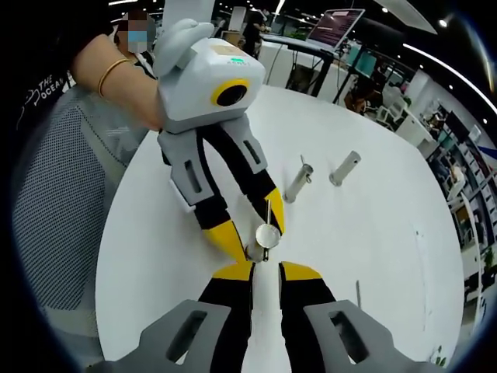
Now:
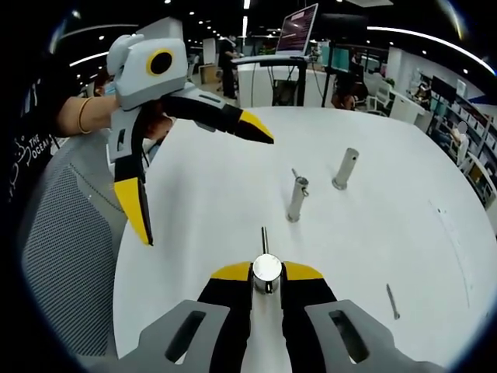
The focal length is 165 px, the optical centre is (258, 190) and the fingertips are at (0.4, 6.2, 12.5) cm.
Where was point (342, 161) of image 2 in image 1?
[344, 161]
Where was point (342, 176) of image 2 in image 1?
[340, 174]
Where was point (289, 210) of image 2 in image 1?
[287, 190]
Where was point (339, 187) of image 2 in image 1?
[335, 183]
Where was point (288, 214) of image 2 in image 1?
[285, 193]
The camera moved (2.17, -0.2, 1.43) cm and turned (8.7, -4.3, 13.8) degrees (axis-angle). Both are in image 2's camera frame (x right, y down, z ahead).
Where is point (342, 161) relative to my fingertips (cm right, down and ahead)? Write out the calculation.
Same point in image 1: (344, 161)
Lens distortion: too large to triangulate
Depth by eye ≈ 21.5 cm
Right of the camera ≈ 12.1 cm
Down from the camera ≈ -4.2 cm
Offset = (right, down, depth) - fingertips = (12.1, -4.2, 21.5) - (0.4, 6.2, 12.5) = (11.7, -10.4, 9.0) cm
Between the fingers? no
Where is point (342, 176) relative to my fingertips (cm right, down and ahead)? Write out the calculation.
Same point in image 1: (340, 174)
Lens distortion: small
With the camera's turn undone = (340, 174) rotated by (-8.7, 4.3, -13.8) degrees = (351, 178)
Disparity in x = 351 - 342 = 9 px, too small to triangulate
Depth by eye ≈ 22.2 cm
Right of the camera ≈ 12.5 cm
Down from the camera ≈ -2.0 cm
Offset = (right, down, depth) - fingertips = (12.5, -2.0, 22.2) - (0.4, 6.2, 12.5) = (12.1, -8.2, 9.7) cm
Between the fingers? no
